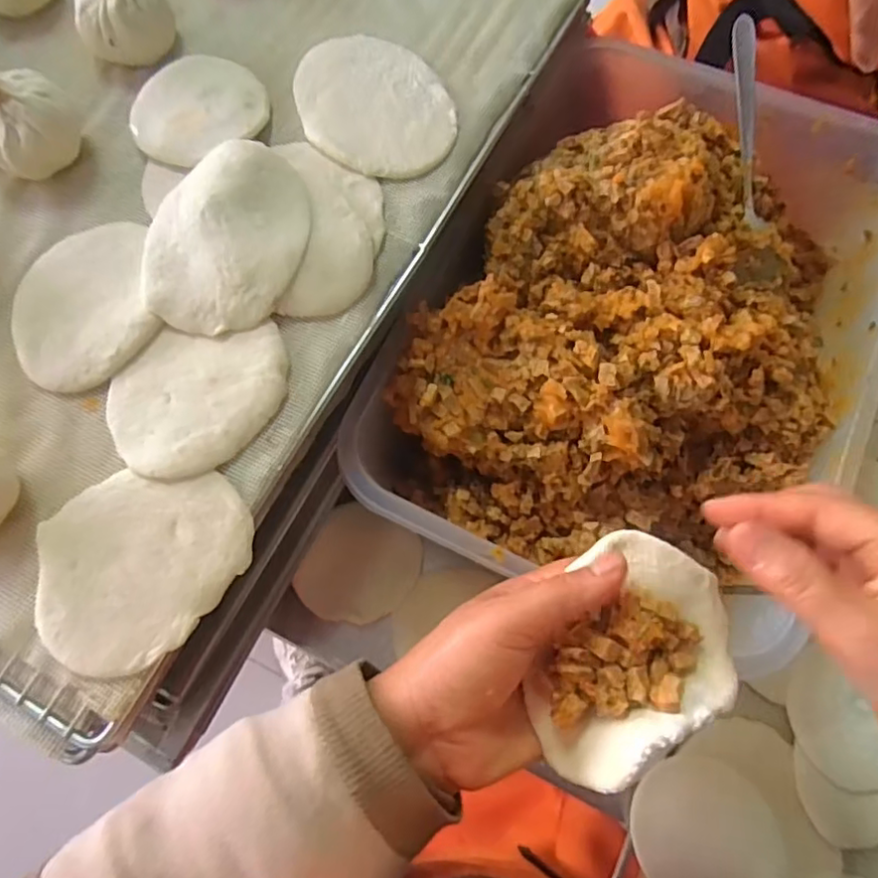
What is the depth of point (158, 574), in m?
0.28
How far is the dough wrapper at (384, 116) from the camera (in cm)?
38.3
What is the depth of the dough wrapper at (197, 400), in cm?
31.7
